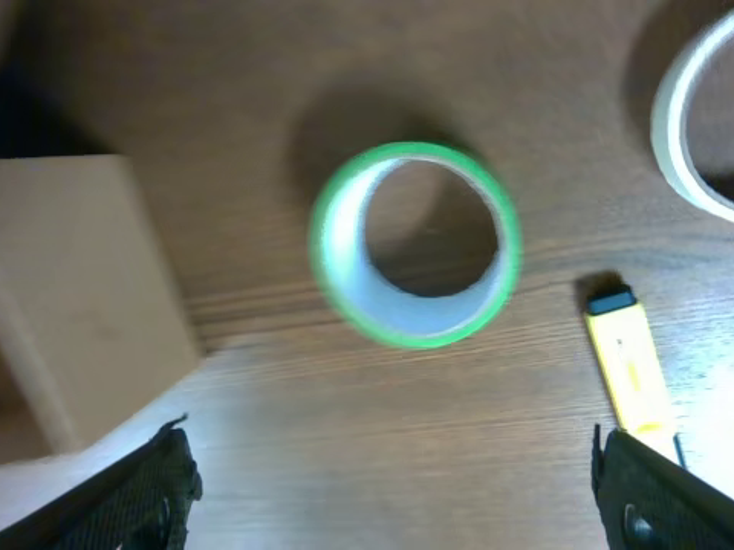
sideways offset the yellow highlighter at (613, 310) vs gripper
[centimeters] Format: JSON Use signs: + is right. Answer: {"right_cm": 10.3}
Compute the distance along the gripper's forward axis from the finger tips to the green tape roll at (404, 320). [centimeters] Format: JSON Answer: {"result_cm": 13.7}
